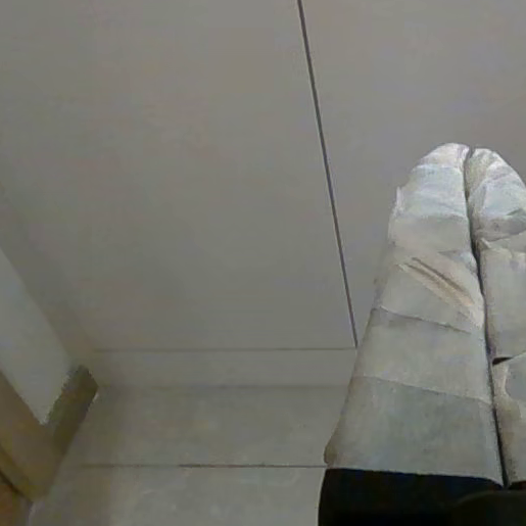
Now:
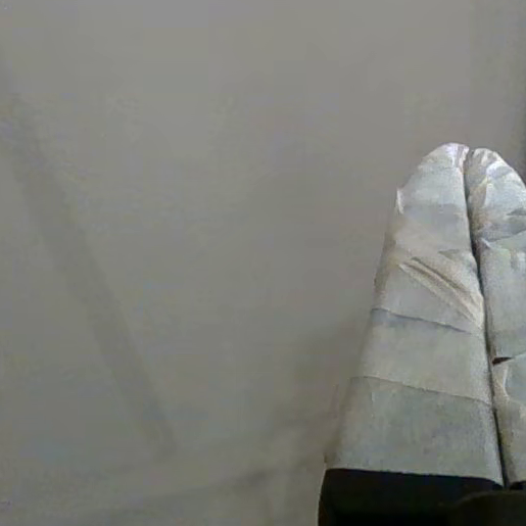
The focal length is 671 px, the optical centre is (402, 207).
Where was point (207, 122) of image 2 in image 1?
[462, 53]
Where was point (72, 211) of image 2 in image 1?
[339, 114]
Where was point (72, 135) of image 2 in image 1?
[354, 49]
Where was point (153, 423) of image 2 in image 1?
[359, 315]
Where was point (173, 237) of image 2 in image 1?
[412, 151]
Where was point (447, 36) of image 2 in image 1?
out of view
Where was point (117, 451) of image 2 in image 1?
[325, 333]
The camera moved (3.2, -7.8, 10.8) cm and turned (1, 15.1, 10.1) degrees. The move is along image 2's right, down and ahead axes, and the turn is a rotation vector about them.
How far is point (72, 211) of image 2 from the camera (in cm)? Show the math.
Match in image 1: (339, 114)
Lens distortion: small
Without the rotation = (339, 114) rotated by (-1, -15.1, -10.1) degrees = (137, 150)
Parallax in x = 137 - 72 = 65 px
Pixels from centre = 137 - 402 = -265 px
Depth = (focal length × move right - pixels from centre × move ahead) / parallax = (671 × 3.2 - (-265) × 10.8) / 65 = (2147.2 - (-2862)) / 65 = 5009.2 / 65 = 77.1 cm
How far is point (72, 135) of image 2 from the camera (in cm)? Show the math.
Match in image 1: (354, 49)
Lens distortion: small
Without the rotation = (354, 49) rotated by (-1, -15.1, -10.1) degrees = (142, 80)
Parallax in x = 142 - 72 = 70 px
Pixels from centre = 142 - 402 = -260 px
Depth = (focal length × move right - pixels from centre × move ahead) / parallax = (671 × 3.2 - (-260) × 10.8) / 70 = (2147.2 - (-2808)) / 70 = 4955.2 / 70 = 70.8 cm
